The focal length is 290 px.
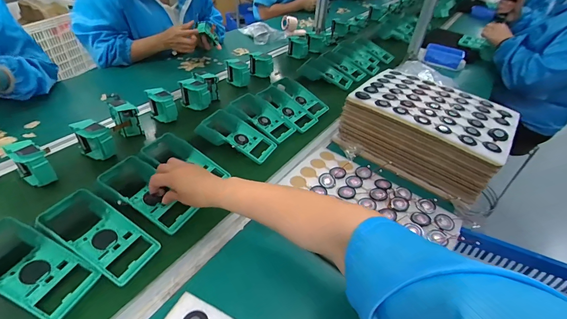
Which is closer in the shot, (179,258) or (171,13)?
(179,258)

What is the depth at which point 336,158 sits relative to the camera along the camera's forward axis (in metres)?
0.679

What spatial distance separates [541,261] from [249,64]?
104.3 cm

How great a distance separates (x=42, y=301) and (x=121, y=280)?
3.81 inches

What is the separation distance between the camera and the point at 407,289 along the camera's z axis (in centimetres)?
27.9

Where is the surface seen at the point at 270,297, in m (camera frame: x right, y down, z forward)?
(-0.021, 0.226, 0.476)

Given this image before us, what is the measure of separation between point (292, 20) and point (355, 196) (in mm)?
1038

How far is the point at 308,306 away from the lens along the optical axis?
47.2 cm

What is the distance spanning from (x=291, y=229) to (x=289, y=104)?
49.9 centimetres

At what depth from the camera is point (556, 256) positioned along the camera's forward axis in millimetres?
1969

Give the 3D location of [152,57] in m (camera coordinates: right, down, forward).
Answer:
(-0.472, -0.367, 1.051)

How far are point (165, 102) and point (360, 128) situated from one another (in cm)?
48.1

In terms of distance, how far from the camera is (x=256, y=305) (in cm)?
46.8

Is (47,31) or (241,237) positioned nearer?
(241,237)

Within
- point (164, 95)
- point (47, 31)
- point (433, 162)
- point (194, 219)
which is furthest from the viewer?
point (47, 31)

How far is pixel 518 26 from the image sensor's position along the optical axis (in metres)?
1.058

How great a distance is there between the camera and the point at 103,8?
3.016 feet

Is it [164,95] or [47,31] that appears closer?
[164,95]

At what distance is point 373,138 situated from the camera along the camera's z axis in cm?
67.2

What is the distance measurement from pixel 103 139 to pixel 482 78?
1.292 m

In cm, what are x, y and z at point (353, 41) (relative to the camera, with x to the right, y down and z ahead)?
(30.5, -51.5, 127.0)

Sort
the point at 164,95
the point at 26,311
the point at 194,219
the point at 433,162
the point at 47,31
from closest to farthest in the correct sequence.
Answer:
the point at 26,311
the point at 194,219
the point at 433,162
the point at 164,95
the point at 47,31

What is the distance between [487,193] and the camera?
1.596 m
